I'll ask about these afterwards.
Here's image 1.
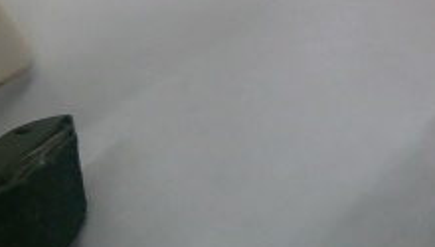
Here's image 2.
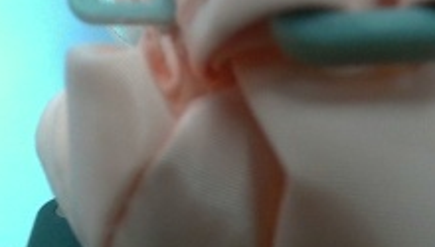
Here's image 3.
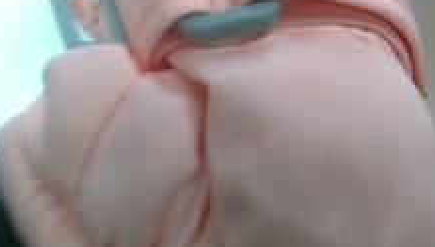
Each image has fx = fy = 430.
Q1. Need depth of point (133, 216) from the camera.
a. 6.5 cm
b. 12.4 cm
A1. a

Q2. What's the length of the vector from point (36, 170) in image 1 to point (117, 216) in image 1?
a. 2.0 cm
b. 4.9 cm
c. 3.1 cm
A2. c

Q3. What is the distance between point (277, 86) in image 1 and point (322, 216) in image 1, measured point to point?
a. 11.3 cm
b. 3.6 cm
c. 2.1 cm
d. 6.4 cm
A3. b

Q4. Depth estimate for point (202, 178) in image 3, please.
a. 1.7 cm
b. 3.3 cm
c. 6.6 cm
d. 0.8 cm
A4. c

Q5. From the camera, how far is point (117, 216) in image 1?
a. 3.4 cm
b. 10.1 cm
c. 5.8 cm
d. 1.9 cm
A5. b

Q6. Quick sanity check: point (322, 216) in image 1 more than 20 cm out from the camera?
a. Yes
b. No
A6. b

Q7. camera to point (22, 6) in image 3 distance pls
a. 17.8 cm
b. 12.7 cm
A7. a

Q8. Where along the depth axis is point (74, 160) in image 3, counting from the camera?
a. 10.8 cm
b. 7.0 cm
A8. b

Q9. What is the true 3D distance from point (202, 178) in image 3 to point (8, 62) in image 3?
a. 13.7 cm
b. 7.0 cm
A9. a

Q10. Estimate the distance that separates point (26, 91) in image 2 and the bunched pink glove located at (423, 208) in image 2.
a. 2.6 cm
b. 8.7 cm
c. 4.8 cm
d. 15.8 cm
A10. d

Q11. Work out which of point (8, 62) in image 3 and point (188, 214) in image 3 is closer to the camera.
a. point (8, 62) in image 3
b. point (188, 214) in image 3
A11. b

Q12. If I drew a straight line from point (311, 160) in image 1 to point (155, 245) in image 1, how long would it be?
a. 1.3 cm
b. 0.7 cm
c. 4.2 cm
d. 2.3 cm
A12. c

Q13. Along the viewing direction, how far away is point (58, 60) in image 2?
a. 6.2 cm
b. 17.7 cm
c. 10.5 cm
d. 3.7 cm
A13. b

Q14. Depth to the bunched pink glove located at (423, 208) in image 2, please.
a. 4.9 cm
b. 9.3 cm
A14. a

